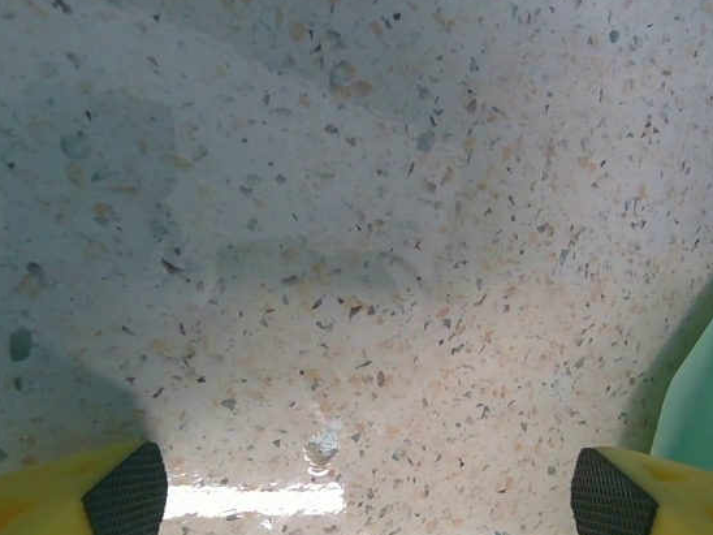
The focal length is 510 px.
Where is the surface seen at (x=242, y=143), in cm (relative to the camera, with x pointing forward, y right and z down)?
(9.3, -2.1, -2.2)

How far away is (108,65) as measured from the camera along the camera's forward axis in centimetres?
8.1

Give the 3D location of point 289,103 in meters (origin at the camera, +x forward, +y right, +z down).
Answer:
(0.095, -0.012, -0.031)

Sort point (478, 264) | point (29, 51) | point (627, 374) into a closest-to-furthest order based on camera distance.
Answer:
point (29, 51)
point (478, 264)
point (627, 374)

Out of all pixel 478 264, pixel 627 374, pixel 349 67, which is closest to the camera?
pixel 349 67

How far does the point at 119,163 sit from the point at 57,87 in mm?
14

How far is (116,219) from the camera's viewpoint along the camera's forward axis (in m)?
0.086

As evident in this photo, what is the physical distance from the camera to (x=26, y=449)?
0.283ft

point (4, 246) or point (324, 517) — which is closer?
point (4, 246)

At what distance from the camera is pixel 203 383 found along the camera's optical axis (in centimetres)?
9.8

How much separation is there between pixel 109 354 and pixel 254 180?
0.041 m

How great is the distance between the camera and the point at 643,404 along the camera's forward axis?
17.0 cm

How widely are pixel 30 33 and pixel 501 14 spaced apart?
0.298 ft

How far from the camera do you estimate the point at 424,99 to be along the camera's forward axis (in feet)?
0.355

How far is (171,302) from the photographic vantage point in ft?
0.304

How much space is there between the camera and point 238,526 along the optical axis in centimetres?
10.8

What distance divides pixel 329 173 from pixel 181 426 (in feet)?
0.189

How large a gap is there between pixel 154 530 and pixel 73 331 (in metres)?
0.038

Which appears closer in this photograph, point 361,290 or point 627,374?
point 361,290

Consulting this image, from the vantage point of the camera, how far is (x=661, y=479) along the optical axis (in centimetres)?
7.3

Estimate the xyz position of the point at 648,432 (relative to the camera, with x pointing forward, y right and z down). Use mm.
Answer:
(175, 103, 58)

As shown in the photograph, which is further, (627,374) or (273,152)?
(627,374)
